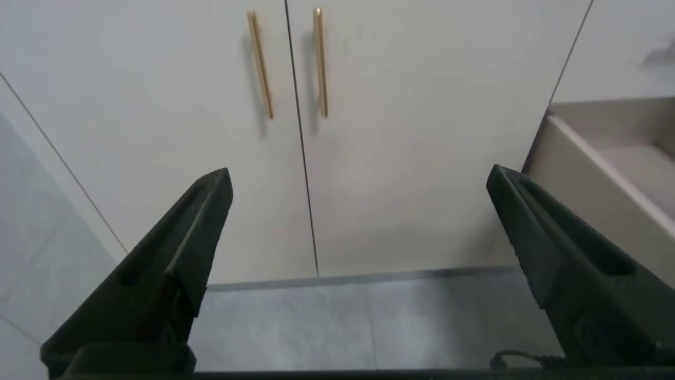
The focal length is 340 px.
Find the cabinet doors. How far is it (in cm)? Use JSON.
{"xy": [290, 126], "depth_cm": 52.5}
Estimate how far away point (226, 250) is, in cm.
70.6
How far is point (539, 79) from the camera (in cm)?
51.0
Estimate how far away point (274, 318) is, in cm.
84.2
